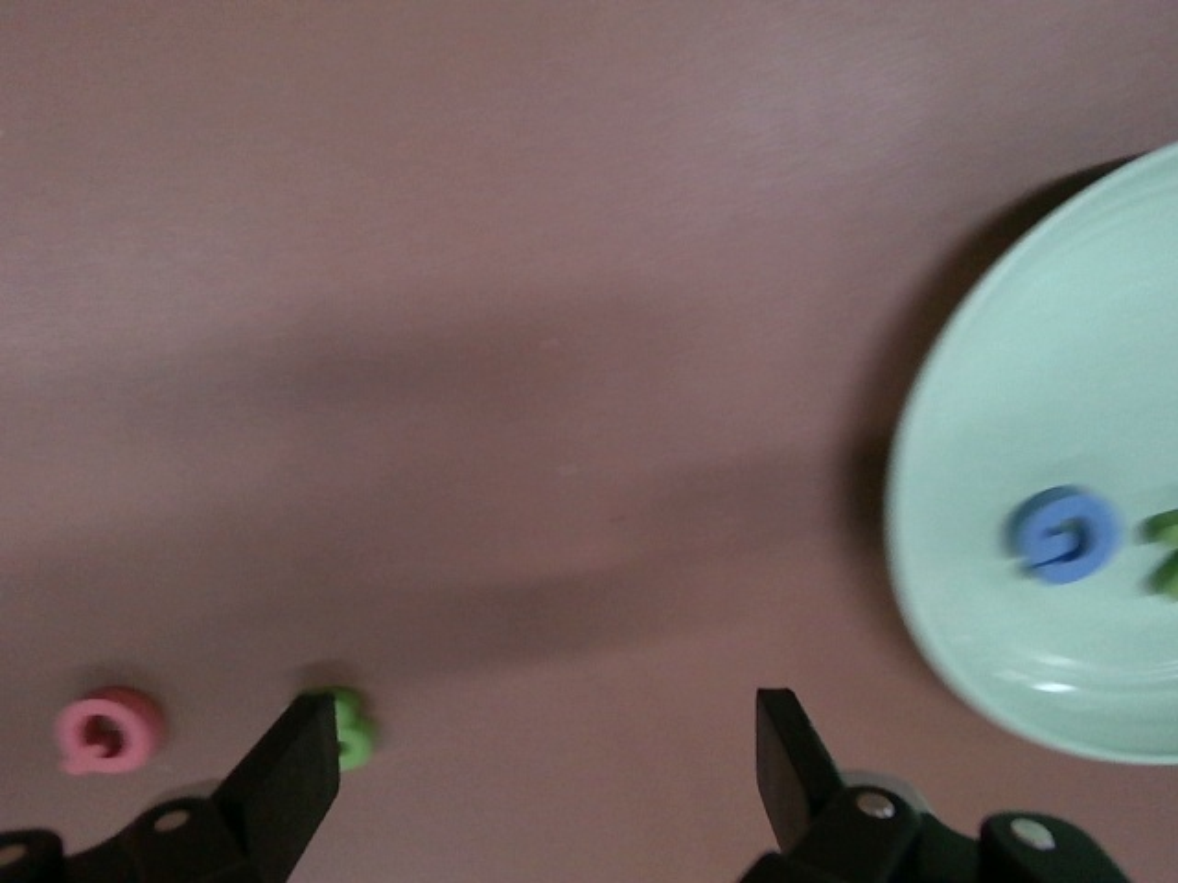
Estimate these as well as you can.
Prompt: In the picture, would the pale green plate at pixel (1031, 368) be moved right or left to get to the pink letter at pixel (111, 731)?
Response: left

Prompt: Which horizontal direction should the blue letter at pixel (1066, 534) be moved so that it is in the centre of the image, not off to one side?
Response: left

Prompt: Is the blue letter at pixel (1066, 534) thinner than 0.02 m across?
Response: No

